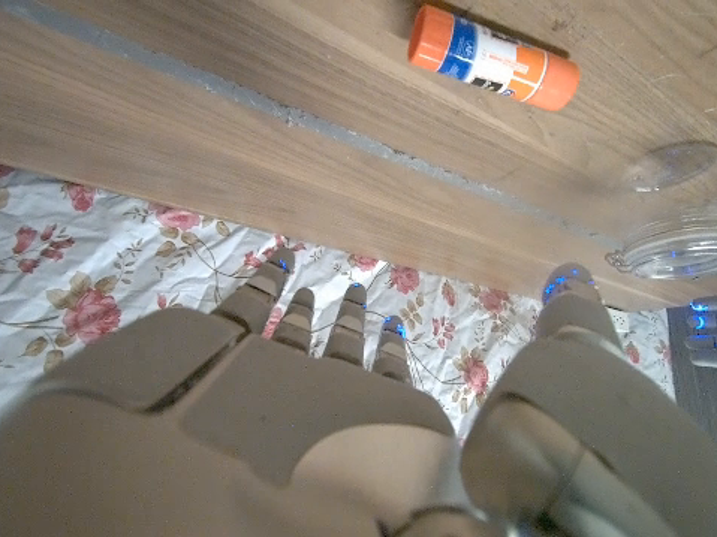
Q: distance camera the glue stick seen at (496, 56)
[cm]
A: 18.9
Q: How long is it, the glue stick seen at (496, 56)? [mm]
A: 107
